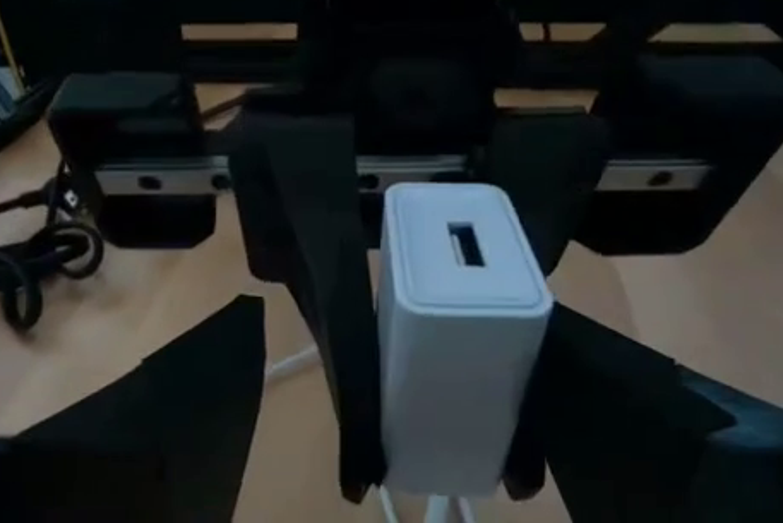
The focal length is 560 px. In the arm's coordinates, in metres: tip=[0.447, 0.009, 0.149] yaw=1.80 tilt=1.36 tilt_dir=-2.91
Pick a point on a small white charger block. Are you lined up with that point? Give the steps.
Small white charger block: at (466, 297)
Where the gripper would land if it went straight down: (383, 316)
Offset right in the image ≈ 0.010 m
Offset up in the image ≈ -0.021 m (as if seen from straight overhead; perspective puts the point's pixel above the landing spot)
Image right, in the arm's axes = (cos(yaw), sin(yaw)) = (cos(1.80), sin(1.80)) = (-0.227, 0.974)
Image up, in the arm's axes = (-sin(yaw), cos(yaw)) = (-0.974, -0.227)
Move = offset right × image right + offset up × image up = 0.010 × (-0.227, 0.974) + (-0.021) × (-0.974, -0.227) = (0.018, 0.015) m
Goal = tip + move = (0.447, 0.009) + (0.018, 0.015) = (0.465, 0.024) m
Distance to move = √(0.018² + 0.015²) = 0.023 m
Lined up (within 0.02 m)? 0.023 ≥ 0.02, so no
